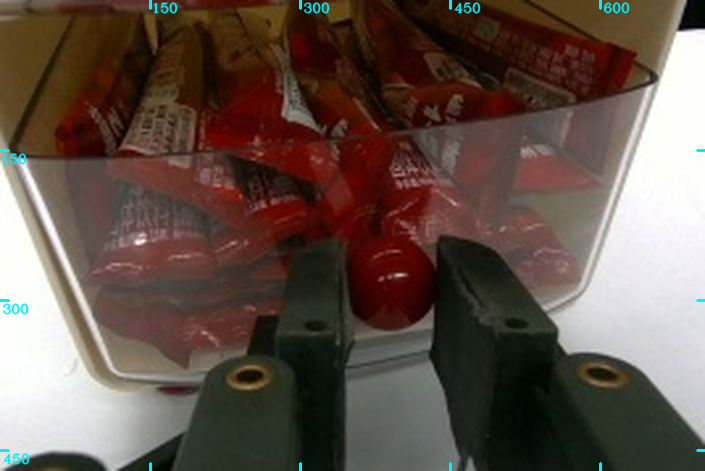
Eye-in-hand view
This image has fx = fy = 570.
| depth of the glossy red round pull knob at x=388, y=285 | 3 in |
